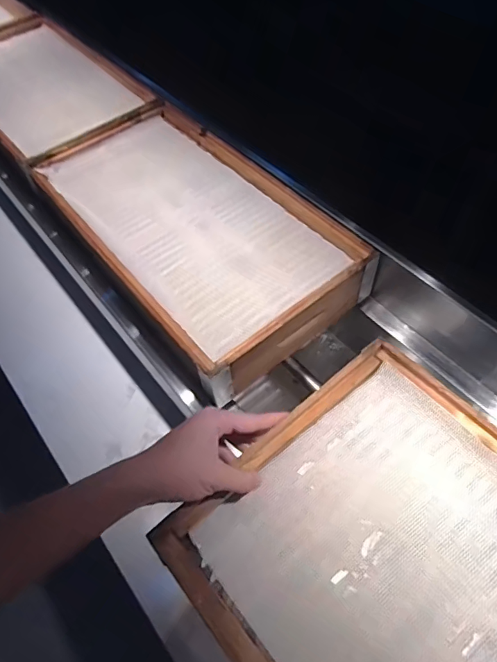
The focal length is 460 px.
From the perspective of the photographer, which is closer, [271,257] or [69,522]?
[69,522]

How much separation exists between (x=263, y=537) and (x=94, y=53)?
1107 mm

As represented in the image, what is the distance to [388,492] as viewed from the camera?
16.69 inches

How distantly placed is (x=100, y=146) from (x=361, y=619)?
849mm

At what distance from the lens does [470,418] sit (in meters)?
0.447

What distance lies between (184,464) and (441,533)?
232mm

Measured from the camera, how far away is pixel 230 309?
2.143 ft

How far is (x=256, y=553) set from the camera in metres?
0.405

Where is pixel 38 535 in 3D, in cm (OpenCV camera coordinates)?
(-15.6, 15.2, 34.2)

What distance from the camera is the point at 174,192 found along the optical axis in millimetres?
791

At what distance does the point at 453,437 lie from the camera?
0.442 metres

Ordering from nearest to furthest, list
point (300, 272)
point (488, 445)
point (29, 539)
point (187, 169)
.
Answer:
point (29, 539), point (488, 445), point (300, 272), point (187, 169)

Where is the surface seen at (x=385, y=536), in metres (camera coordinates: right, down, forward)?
(0.119, 0.178, 0.400)

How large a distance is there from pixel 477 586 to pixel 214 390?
340mm

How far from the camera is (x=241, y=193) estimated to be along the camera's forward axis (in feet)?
2.549

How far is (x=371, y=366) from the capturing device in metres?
0.488

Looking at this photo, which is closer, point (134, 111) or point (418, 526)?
point (418, 526)

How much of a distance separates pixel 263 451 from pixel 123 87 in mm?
886

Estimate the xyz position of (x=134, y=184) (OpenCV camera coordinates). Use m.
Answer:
(-0.201, -0.258, 0.808)

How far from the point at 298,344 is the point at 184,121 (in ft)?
1.665

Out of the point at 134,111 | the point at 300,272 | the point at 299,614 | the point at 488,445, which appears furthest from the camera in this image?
the point at 134,111

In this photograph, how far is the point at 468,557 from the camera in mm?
392

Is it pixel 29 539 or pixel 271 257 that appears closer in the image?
pixel 29 539
